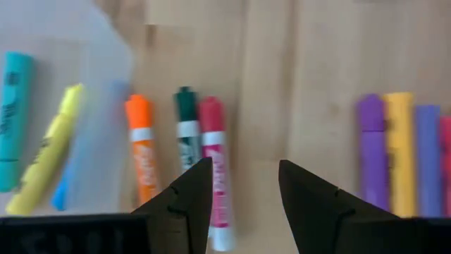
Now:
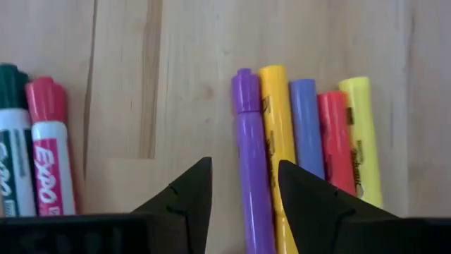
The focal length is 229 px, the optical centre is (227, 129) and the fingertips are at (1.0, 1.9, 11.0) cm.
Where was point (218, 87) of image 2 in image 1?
[344, 108]
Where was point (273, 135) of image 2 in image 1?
[396, 152]
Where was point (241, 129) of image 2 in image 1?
[364, 145]
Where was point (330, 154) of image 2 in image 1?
[449, 171]
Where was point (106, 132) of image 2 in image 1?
[251, 138]
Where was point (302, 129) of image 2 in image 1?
[423, 148]
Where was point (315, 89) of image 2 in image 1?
[439, 114]
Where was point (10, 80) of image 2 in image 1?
[189, 99]
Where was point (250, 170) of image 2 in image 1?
[372, 179]
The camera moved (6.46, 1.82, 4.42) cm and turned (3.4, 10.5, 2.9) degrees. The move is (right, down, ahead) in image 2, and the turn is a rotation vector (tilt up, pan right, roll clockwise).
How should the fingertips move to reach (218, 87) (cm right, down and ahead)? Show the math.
Match in image 1: (344, 108)
Lens distortion: small
Without the rotation = (344, 108) rotated by (-3.4, -10.5, -2.9) degrees = (294, 118)
Parallax in x = 294 - 218 = 76 px
Pixels from centre = 294 - 227 = 67 px
Depth = (focal length * move right - pixels from centre * move ahead) / parallax = (229 * 6.46 - 67 * 4.42) / 76 = (1479.34 - 296.14) / 76 = 1183.2 / 76 = 15.6 cm
Right of the camera = (x - centre x) * depth / focal length = (218 - 227) * 15.6 / 229 = -0.6 cm
Down from the camera = (y - centre y) * depth / focal length = (87 - 129) * 15.6 / 229 = -2.9 cm
Offset = (right, down, depth) - fingertips = (-0.6, -2.9, 15.6) - (1.0, 1.9, 11.0) = (-1.6, -4.8, 4.6) cm
Between the fingers? no
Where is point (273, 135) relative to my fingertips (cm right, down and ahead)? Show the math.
Match in image 1: (396, 152)
Lens distortion: small
Without the rotation = (396, 152) rotated by (-3.4, -10.5, -2.9) degrees = (340, 156)
Parallax in x = 340 - 273 = 67 px
Pixels from centre = 340 - 227 = 113 px
Depth = (focal length * move right - pixels from centre * move ahead) / parallax = (229 * 6.46 - 113 * 4.42) / 67 = (1479.34 - 499.46) / 67 = 979.88 / 67 = 14.6 cm
Right of the camera = (x - centre x) * depth / focal length = (273 - 227) * 14.6 / 229 = 2.9 cm
Down from the camera = (y - centre y) * depth / focal length = (135 - 129) * 14.6 / 229 = 0.4 cm
Offset = (right, down, depth) - fingertips = (2.9, 0.4, 14.6) - (1.0, 1.9, 11.0) = (1.9, -1.5, 3.6) cm
Between the fingers? no
